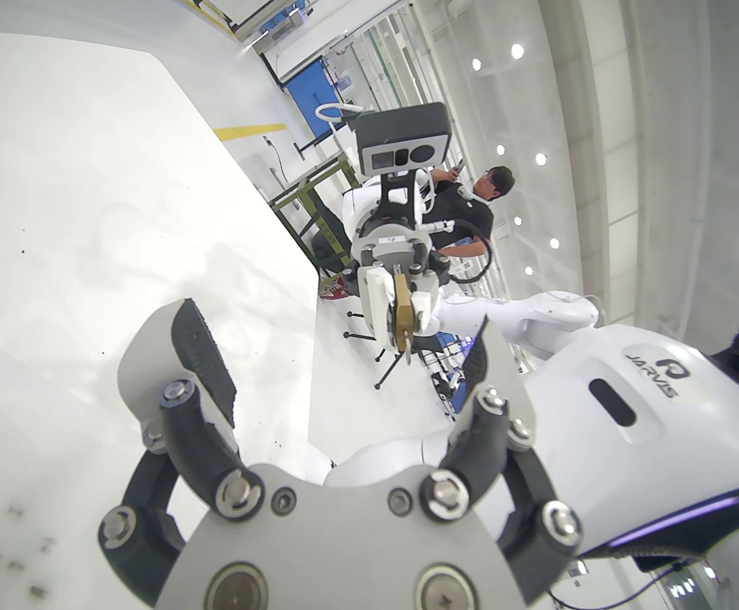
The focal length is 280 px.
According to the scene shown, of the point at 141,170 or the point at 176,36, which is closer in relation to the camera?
the point at 141,170

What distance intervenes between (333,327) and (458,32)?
5.141m

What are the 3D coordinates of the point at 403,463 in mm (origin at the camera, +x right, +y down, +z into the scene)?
(87, 250, 437)

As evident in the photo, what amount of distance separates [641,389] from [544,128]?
16.523 ft

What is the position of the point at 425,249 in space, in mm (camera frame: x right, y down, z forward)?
(60, -46, 217)

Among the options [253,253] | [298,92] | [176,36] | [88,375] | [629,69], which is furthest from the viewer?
[298,92]

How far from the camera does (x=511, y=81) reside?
3.805 meters

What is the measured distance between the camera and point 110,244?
10.50 inches

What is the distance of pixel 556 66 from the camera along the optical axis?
10.303 feet

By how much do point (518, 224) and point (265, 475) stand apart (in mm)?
6509

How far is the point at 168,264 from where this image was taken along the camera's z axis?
0.327m

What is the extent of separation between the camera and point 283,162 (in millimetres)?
3300

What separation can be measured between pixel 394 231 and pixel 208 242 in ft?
0.985

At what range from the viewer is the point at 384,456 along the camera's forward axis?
461 mm

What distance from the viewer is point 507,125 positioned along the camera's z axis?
169.79 inches

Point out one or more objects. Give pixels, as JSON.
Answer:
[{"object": "small silvery key", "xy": [407, 352]}]

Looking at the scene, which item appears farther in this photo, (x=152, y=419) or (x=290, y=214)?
(x=290, y=214)

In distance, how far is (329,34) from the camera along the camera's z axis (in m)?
4.244
